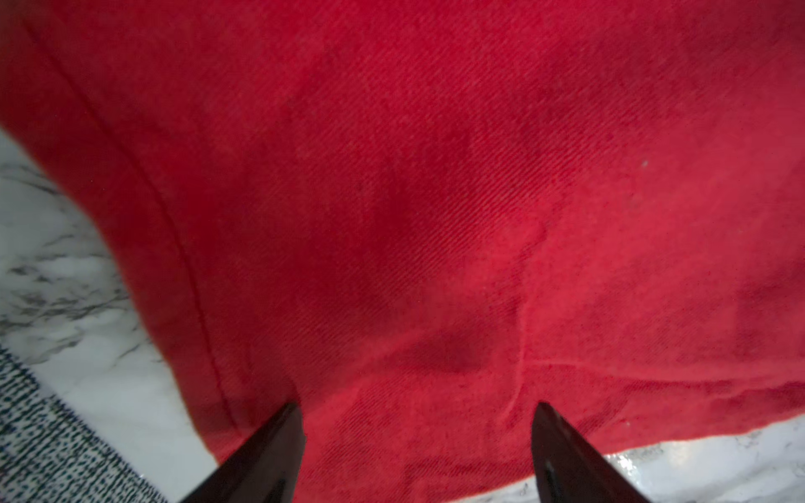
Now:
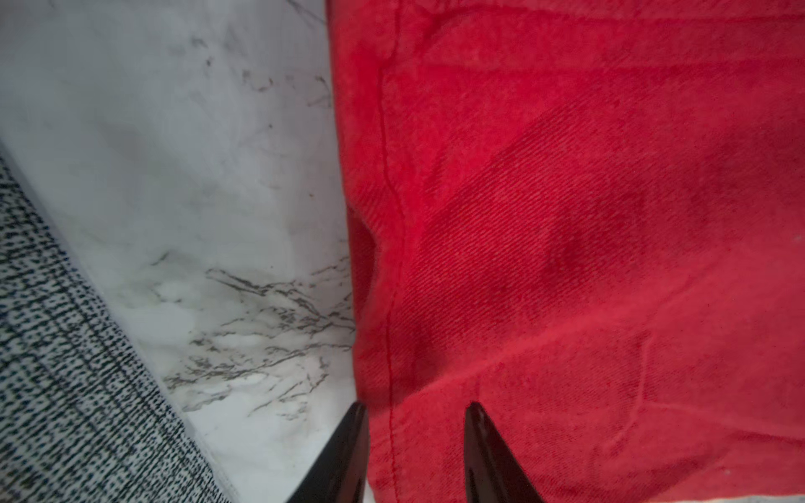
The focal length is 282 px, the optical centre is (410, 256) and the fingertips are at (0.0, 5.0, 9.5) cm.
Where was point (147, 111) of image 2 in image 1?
out of view
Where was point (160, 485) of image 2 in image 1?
[55, 467]
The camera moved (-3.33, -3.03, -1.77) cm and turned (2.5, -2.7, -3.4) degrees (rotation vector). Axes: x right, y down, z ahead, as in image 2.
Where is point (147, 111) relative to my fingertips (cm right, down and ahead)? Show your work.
Match in image 1: out of view, so can't triangulate
Estimated depth ~ 8.3 cm
Right of the camera ~ -7.8 cm
Down from the camera ~ -4.0 cm
Offset = (right, down, depth) - fingertips = (-7.8, -4.0, 8.3) - (0.0, 5.0, 9.5) = (-7.8, -9.0, -1.2) cm
If I closed now, would that point be between the fingertips? no
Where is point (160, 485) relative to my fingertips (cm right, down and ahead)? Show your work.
Match in image 1: (55, 467)
Lens distortion: small
Corrected for the turn = (55, 467) rotated by (-2.5, 2.7, 3.4) degrees = (66, 453)
Shift in x = 66 - 160 = -94 px
Pixels from centre = 66 - 410 = -344 px
Depth = (focal length * move right - pixels from centre * move ahead) / shift = (282 * (-3.33) - (-344) * (-1.77)) / (-94) = (-939.06 - 608.88) / (-94) = -1547.94 / (-94) = 16.5 cm
Right of the camera ~ -14.8 cm
Down from the camera ~ 12.6 cm
Offset = (right, down, depth) - fingertips = (-14.8, 12.6, 16.5) - (0.0, 5.0, 9.5) = (-14.8, 7.6, 7.0) cm
If I closed now, would that point be between the fingertips? no
